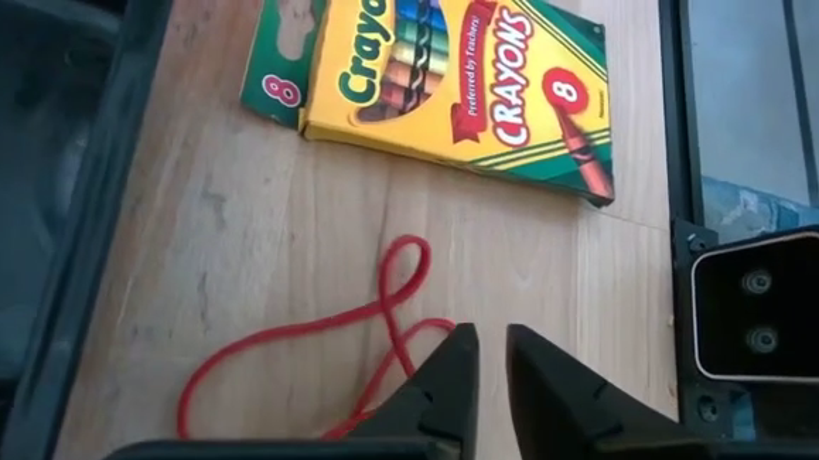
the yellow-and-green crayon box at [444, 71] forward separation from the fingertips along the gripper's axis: 5.1cm.
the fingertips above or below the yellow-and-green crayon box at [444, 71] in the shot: Below.
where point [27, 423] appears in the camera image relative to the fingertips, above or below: Below.
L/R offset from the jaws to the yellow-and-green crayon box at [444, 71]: Left by 1.1cm.
